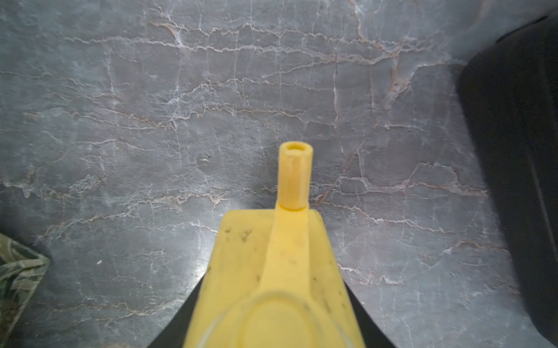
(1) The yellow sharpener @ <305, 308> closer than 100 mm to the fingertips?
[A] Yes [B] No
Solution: [A]
